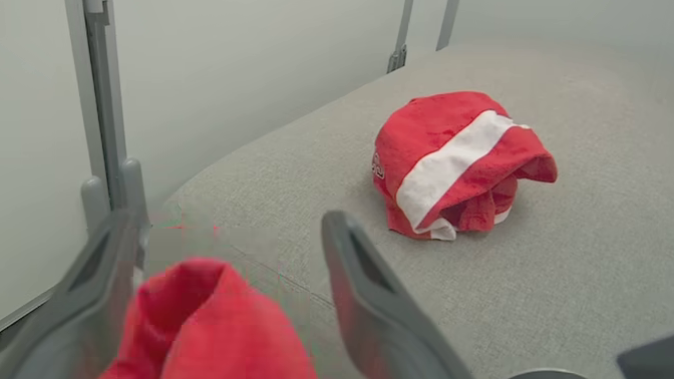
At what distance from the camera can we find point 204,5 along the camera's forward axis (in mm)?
789

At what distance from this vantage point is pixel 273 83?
3.474 feet

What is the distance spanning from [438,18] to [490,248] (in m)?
1.18

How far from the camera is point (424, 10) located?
4.973ft

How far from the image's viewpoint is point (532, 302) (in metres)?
0.43

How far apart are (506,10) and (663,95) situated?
0.57 metres

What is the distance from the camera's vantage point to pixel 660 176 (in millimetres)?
639

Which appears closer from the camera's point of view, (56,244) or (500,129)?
(500,129)

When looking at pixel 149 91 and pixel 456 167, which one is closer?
pixel 456 167

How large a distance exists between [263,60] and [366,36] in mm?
464

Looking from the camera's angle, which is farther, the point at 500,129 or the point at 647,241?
the point at 647,241

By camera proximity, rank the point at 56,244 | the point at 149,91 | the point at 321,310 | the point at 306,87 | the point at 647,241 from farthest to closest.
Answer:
the point at 306,87 > the point at 149,91 > the point at 56,244 > the point at 647,241 > the point at 321,310

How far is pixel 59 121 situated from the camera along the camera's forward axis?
0.62 m

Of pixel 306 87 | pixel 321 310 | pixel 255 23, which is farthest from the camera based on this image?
pixel 306 87

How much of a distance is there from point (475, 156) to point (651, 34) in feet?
3.46

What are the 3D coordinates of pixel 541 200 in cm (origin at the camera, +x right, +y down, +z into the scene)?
(20.8, 1.1, 55.1)

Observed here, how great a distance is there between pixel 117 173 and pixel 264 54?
0.40 m

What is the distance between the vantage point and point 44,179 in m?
0.63

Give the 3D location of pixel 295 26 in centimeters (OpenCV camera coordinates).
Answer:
(-8.9, -34.9, 105.0)

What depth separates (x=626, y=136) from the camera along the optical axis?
723 millimetres

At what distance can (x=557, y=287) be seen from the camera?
446 millimetres

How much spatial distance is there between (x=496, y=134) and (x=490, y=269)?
11.9 cm

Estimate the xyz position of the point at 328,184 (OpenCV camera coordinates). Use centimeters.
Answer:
(-1.0, -0.5, 53.9)
